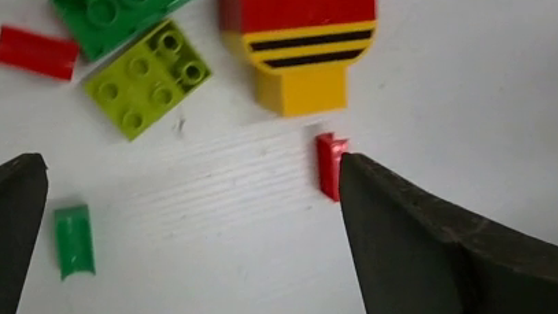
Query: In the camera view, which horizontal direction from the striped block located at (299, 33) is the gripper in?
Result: Left.
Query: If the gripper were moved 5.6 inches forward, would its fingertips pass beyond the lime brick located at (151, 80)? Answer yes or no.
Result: Yes.
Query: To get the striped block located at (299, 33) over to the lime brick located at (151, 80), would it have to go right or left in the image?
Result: Left.
